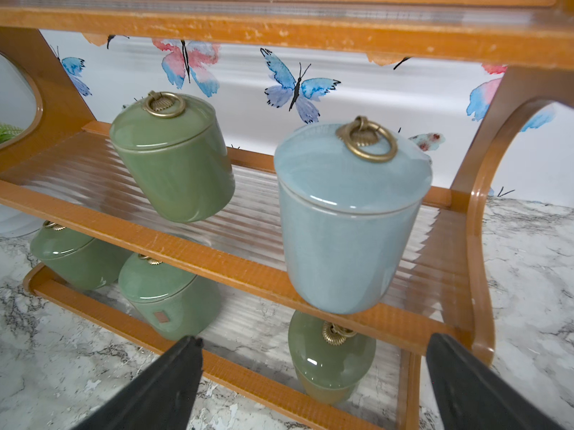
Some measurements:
Input: Suppose the blue canister seen at x=353, y=172 is dragged straight away from the sage green canister seen at x=167, y=139. Which way does it move in the camera's view, right or left?
Output: right
Input: From the viewpoint of someone looking back toward the camera, is the sage green canister seen at x=167, y=139 right of the blue canister seen at x=353, y=172?
Output: yes
